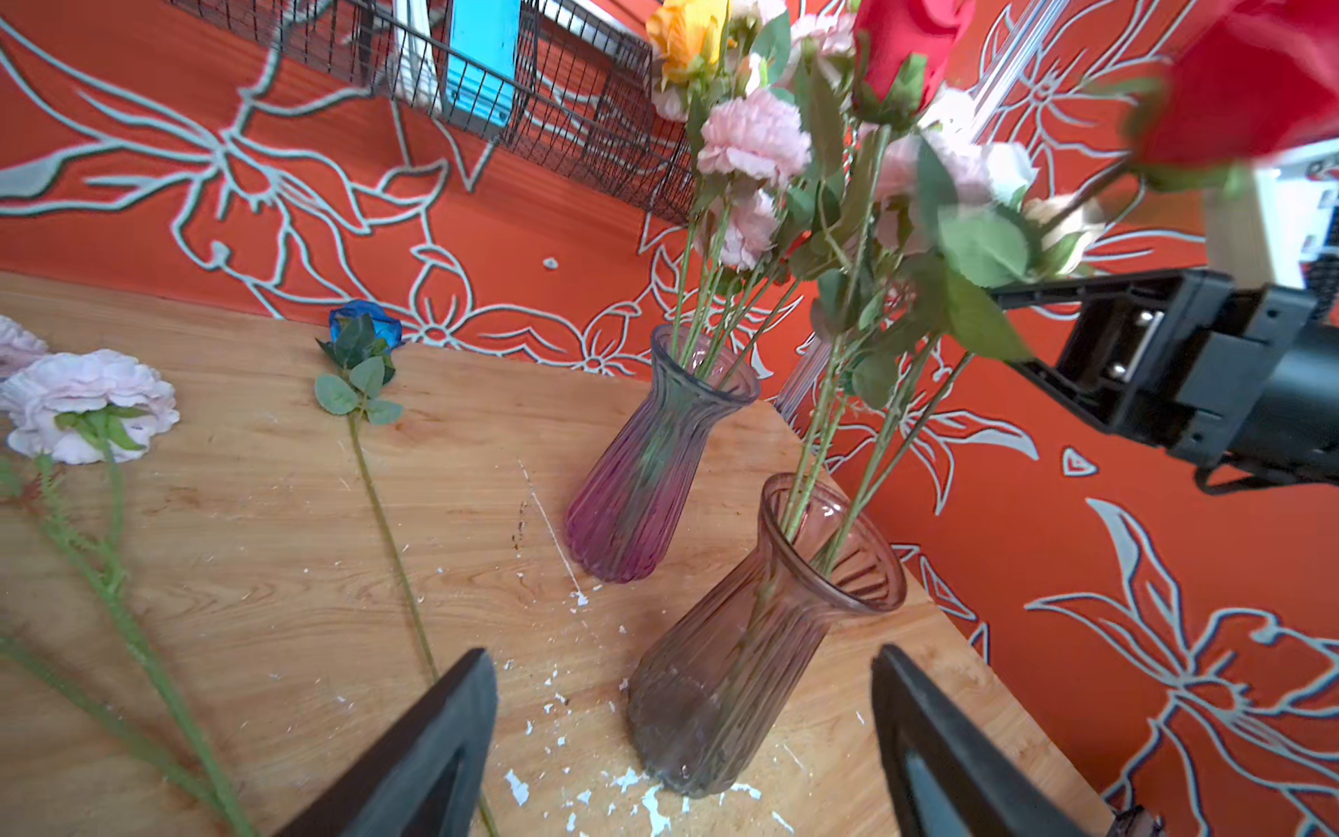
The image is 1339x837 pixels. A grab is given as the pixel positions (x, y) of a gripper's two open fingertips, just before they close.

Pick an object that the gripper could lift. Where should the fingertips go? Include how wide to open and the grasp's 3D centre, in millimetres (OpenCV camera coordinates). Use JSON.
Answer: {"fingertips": [[312, 337], [407, 355]], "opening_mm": 83, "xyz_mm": [-330, -57, 489]}

